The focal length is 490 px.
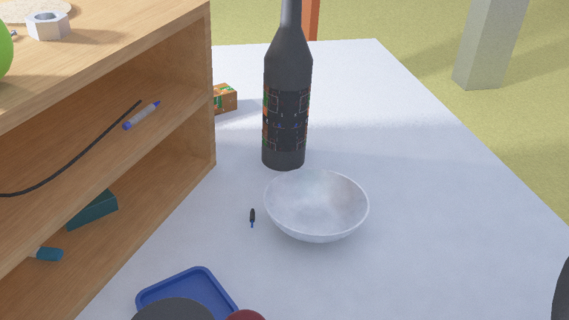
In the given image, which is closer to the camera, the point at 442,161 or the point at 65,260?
the point at 65,260

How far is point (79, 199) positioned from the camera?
52.2 cm

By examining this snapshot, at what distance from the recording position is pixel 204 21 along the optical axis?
68.0 cm

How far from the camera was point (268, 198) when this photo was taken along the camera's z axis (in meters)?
0.709

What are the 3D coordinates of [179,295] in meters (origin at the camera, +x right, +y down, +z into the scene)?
(-0.129, 0.166, 0.599)

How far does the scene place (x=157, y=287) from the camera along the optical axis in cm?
59.9

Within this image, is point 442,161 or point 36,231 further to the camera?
point 442,161

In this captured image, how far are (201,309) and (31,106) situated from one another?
233 millimetres

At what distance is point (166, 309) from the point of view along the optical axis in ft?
1.373

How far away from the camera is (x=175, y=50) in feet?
2.372

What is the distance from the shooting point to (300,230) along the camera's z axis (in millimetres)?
705

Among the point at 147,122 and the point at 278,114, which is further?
the point at 278,114

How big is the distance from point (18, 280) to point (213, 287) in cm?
23.6

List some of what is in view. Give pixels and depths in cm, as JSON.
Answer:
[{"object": "plug", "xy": [47, 254], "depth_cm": 60.9}, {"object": "pen", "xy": [140, 115], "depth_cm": 65.2}, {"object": "bottle", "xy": [286, 87], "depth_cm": 74.0}]

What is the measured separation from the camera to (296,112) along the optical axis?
2.517ft

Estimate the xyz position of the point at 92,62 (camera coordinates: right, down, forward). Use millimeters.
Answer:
(-195, -99, 496)

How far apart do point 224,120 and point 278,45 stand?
0.906 ft

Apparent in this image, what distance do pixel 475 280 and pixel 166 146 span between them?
52.3 cm
